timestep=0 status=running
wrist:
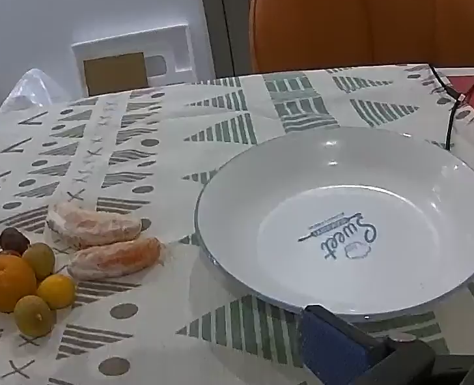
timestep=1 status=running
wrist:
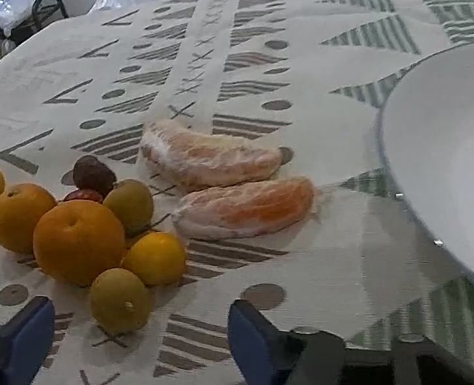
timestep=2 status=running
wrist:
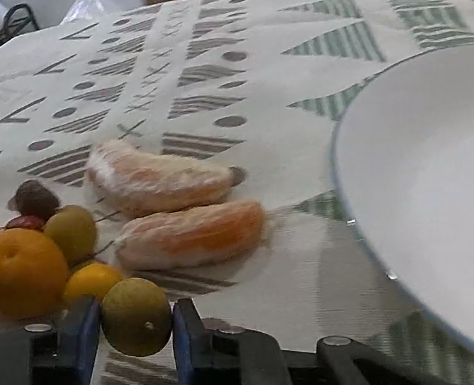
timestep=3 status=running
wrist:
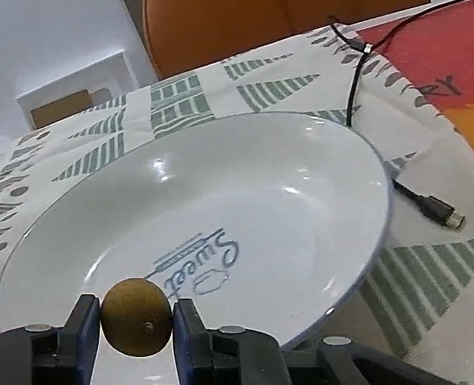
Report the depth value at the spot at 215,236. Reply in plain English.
It's 27.2 centimetres away.
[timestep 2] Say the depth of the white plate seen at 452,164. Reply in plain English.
It's 22.4 centimetres away.
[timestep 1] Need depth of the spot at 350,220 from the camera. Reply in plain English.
Looks like 22.4 centimetres.
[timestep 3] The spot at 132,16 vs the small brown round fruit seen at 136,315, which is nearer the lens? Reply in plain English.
Pretty sure it's the small brown round fruit seen at 136,315.
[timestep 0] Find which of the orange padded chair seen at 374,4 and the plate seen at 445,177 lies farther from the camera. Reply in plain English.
The orange padded chair is further away.
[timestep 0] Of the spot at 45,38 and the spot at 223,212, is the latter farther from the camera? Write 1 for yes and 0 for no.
0
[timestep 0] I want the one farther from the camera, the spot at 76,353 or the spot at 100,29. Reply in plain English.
I think the spot at 100,29.
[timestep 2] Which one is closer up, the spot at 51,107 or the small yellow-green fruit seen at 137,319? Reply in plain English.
The small yellow-green fruit seen at 137,319 is nearer the lens.
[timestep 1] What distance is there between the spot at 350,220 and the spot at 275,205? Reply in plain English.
I'd say 3.7 centimetres.
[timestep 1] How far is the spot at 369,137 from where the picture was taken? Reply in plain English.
Estimated at 26.4 centimetres.
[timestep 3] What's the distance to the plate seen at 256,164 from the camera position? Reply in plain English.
Estimated at 29.5 centimetres.
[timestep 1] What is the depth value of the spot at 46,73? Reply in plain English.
Around 43.3 centimetres.
